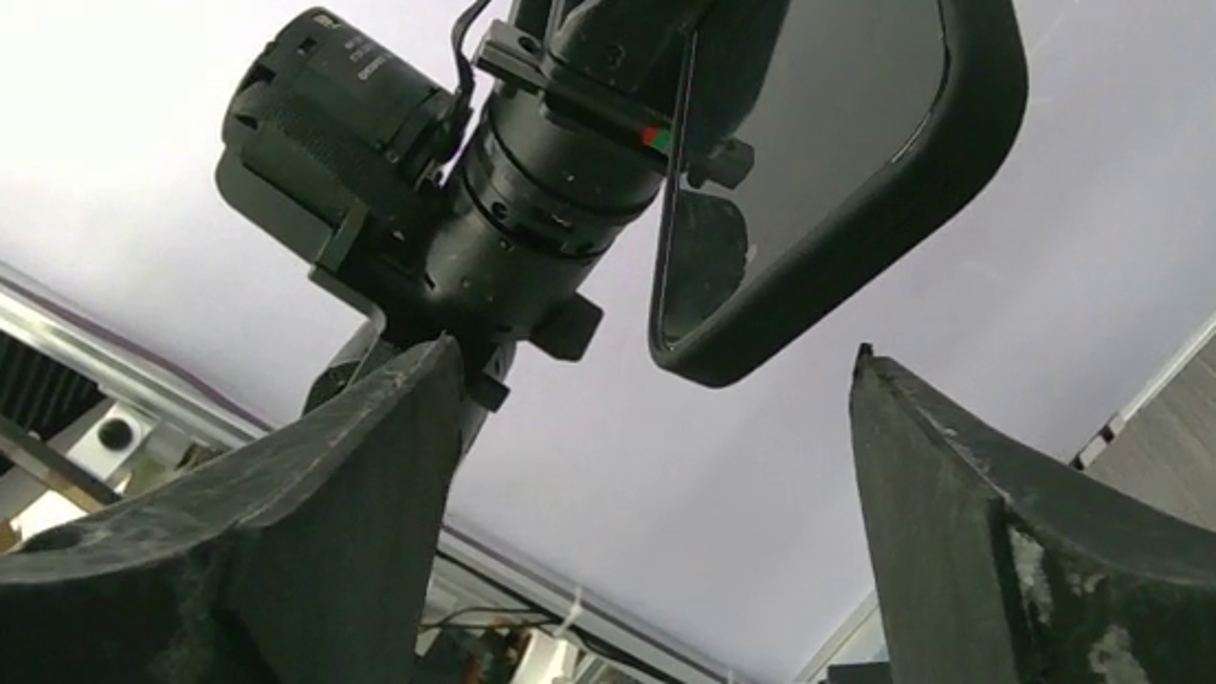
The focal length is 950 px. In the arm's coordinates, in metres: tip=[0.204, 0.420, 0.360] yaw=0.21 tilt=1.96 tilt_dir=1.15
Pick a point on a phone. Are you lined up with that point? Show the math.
Phone: pixel (854, 62)
Where the gripper would land, going straight down: (650, 372)
Offset right in the picture ≈ 0.055 m
Offset up in the picture ≈ -0.013 m (as if seen from straight overhead; perspective puts the point's pixel above the landing spot)
Picture right, in the arm's axes = (cos(yaw), sin(yaw)) = (cos(0.21), sin(0.21)) = (0.978, 0.208)
Picture up, in the arm's axes = (-sin(yaw), cos(yaw)) = (-0.208, 0.978)
Move = offset right × picture right + offset up × picture up = 0.055 × (0.978, 0.208) + (-0.013) × (-0.208, 0.978) = (0.056, -0.001) m
New position = tip + move = (0.204, 0.420) + (0.056, -0.001) = (0.260, 0.419) m
Distance to move = √(0.056² + (-0.001)²) = 0.056 m
Lined up (within 0.02 m)? 0.056 ≥ 0.02, so no
